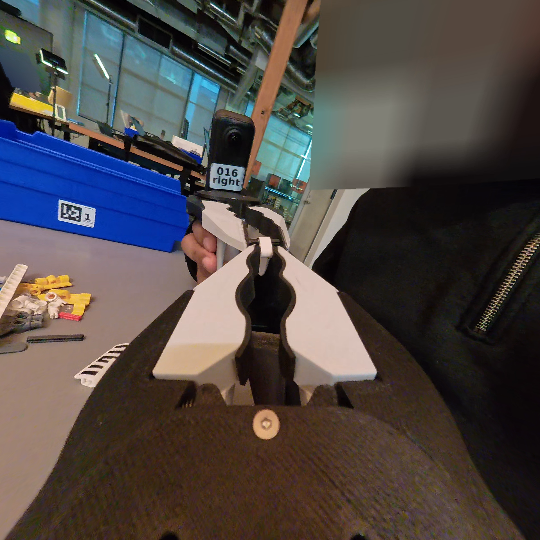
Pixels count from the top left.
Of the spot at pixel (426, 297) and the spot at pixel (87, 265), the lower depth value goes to the spot at pixel (426, 297).
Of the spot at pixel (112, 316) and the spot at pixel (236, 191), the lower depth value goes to the spot at pixel (112, 316).
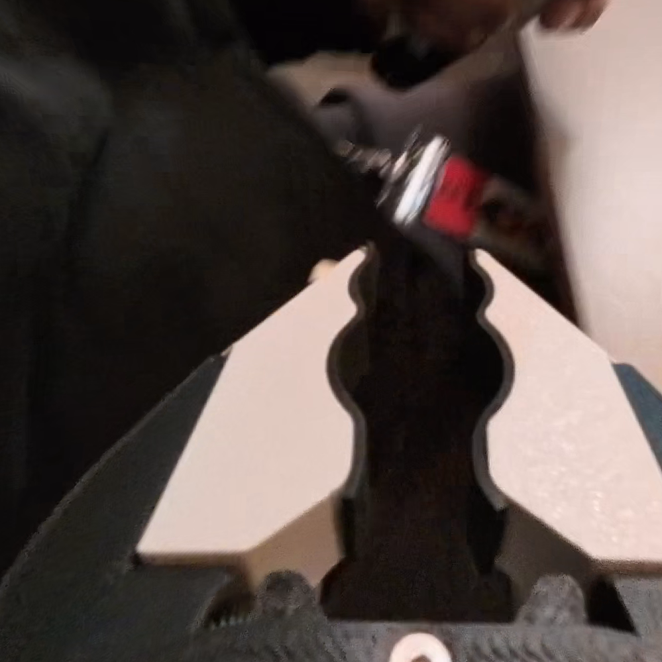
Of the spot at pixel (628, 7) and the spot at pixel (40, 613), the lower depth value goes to the spot at pixel (40, 613).
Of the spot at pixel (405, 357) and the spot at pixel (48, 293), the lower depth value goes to the spot at pixel (48, 293).
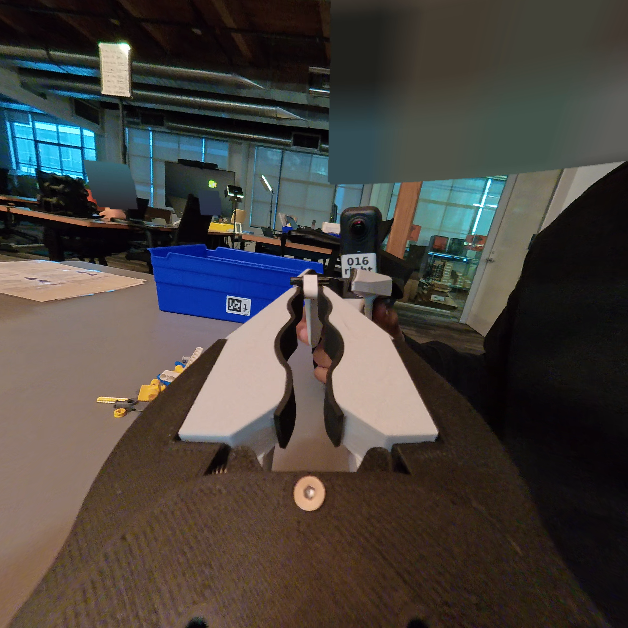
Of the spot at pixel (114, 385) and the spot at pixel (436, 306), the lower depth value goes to the spot at pixel (114, 385).
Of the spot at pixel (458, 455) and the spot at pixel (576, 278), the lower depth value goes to the spot at pixel (458, 455).
